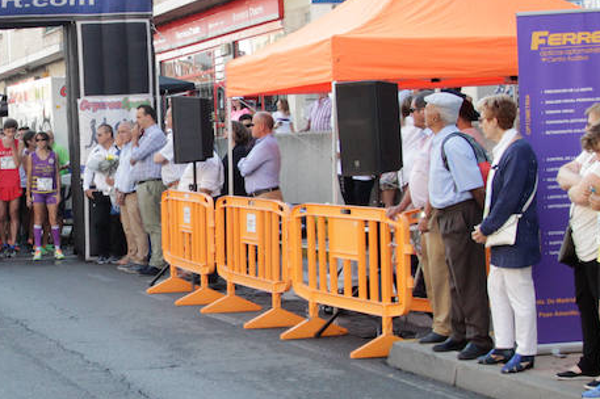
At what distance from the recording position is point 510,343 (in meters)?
8.43

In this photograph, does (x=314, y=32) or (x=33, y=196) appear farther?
(x=33, y=196)

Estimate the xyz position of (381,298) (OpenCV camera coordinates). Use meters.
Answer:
(0.64, 0.78, 9.65)

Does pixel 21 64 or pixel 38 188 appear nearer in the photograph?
pixel 38 188

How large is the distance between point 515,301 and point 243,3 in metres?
22.8

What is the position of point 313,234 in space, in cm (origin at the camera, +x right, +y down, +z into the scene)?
(11, 30, 1055)

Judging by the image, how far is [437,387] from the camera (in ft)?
27.5

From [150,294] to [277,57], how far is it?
330 centimetres

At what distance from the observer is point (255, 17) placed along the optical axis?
29.6 m

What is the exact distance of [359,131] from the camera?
33.0 ft

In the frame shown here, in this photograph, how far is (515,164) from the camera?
812cm

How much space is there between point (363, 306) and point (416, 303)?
1.94 feet

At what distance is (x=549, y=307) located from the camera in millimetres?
8692

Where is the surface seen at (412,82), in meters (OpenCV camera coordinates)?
(1.14, -1.20, 12.54)

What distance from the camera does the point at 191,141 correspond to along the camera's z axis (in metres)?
13.5

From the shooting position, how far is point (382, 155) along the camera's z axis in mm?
9979

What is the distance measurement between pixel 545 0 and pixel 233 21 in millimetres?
19583

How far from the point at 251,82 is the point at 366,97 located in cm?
263

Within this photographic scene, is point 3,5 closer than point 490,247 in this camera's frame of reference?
No

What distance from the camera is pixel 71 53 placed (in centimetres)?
1793

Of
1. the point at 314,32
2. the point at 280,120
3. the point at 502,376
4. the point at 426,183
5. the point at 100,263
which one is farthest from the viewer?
the point at 280,120

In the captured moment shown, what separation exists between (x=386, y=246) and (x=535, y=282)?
51.2 inches

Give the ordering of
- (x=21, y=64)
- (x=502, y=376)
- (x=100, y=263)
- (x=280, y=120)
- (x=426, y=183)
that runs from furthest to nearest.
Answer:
1. (x=21, y=64)
2. (x=280, y=120)
3. (x=100, y=263)
4. (x=426, y=183)
5. (x=502, y=376)
